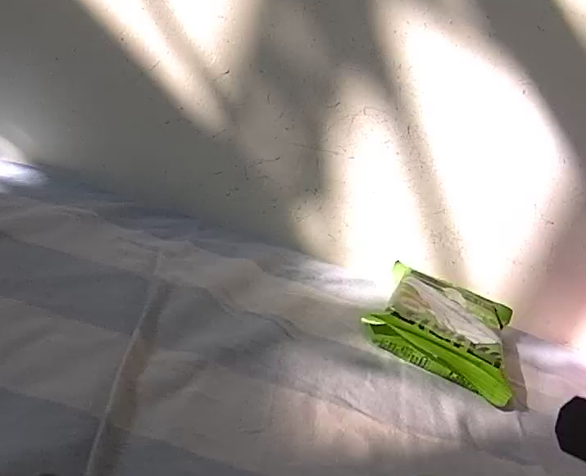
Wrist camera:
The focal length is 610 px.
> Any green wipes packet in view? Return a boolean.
True
